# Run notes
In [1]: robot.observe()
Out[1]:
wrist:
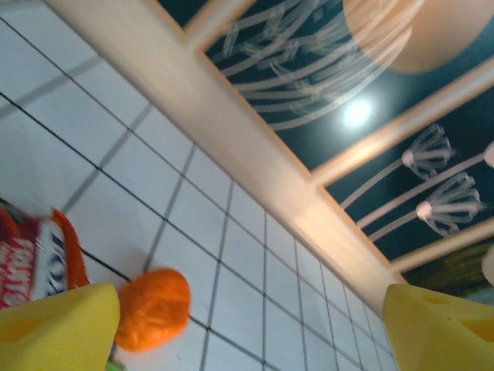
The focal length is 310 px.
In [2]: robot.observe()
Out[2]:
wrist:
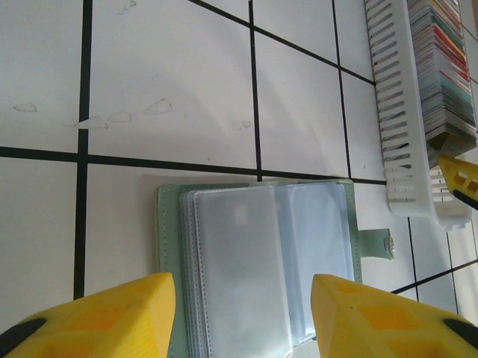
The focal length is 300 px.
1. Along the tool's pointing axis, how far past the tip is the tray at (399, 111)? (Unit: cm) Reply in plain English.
Along where the gripper points, the separation between its tips and the tray at (399, 111) is 20 centimetres.
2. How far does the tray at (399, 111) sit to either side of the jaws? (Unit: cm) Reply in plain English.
The left/right displacement of the tray at (399, 111) relative to the tool tip is 14 centimetres to the right.
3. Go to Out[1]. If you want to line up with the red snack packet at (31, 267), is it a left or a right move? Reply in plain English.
Relative to the end effector, the red snack packet at (31, 267) falls on the left.
